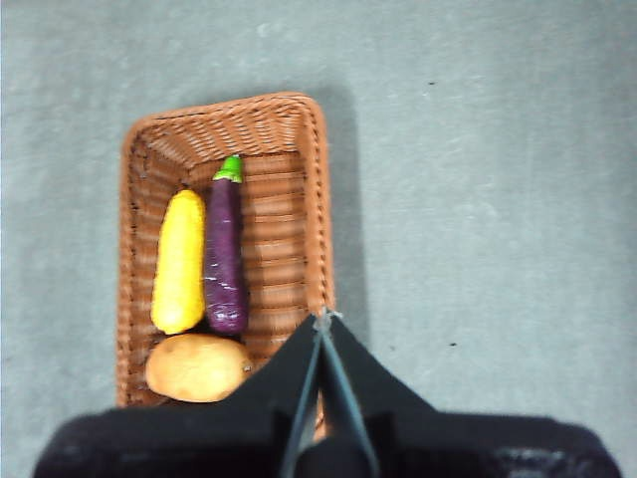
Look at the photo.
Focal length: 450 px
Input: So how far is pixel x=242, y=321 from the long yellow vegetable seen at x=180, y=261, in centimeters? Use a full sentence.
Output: The Euclidean distance from pixel x=242, y=321 to the long yellow vegetable seen at x=180, y=261 measures 7.7 cm.
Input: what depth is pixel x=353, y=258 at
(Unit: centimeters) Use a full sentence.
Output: From the viewpoint of this photo, pixel x=353, y=258 is 41.8 cm away.
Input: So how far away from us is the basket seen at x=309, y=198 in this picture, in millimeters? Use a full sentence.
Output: The estimated depth of the basket seen at x=309, y=198 from the camera is 405 mm.
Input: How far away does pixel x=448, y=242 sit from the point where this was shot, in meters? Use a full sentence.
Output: From where the picture was taken, pixel x=448, y=242 is about 0.404 m away.
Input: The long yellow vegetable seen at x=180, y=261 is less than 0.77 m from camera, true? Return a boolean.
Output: True
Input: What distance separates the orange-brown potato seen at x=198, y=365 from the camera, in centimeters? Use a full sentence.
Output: Seen from the camera, the orange-brown potato seen at x=198, y=365 lies at a depth of 36.2 cm.
